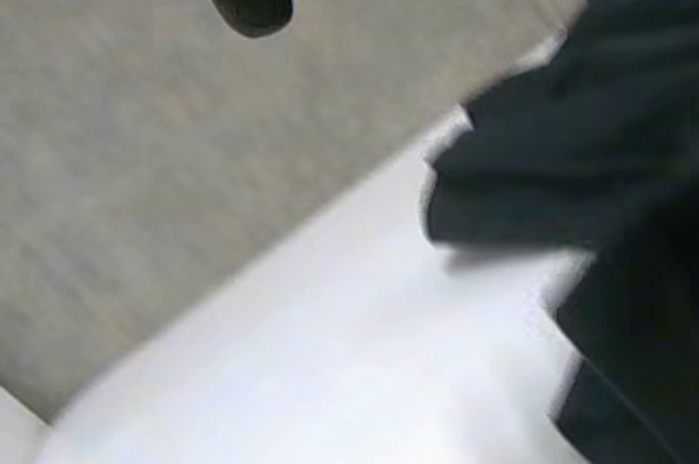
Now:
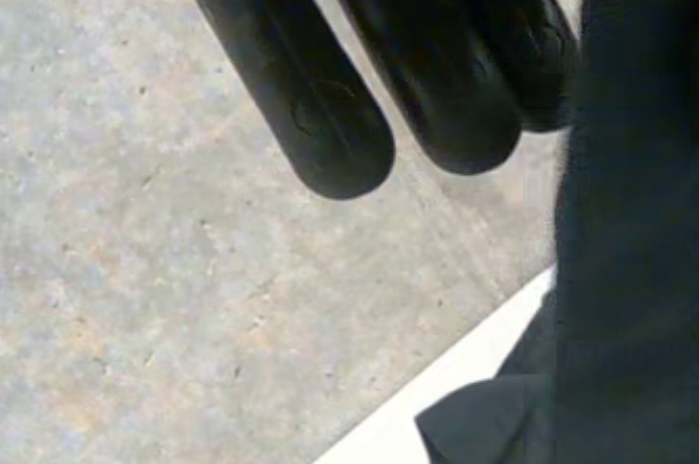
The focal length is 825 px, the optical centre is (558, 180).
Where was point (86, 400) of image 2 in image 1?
[182, 94]
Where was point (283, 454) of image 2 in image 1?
[357, 157]
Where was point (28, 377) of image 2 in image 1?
[131, 69]
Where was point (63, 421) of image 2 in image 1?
[164, 111]
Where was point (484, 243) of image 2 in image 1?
out of view
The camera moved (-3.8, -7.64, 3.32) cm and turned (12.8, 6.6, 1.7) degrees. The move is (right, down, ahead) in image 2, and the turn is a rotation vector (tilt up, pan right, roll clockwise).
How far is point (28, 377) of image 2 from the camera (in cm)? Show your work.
Match in image 1: (131, 69)
Lens distortion: too large to triangulate
Depth ≈ 58.5 cm
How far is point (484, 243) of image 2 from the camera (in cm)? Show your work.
Match in image 1: out of view, so can't triangulate
Depth ≈ 73.8 cm
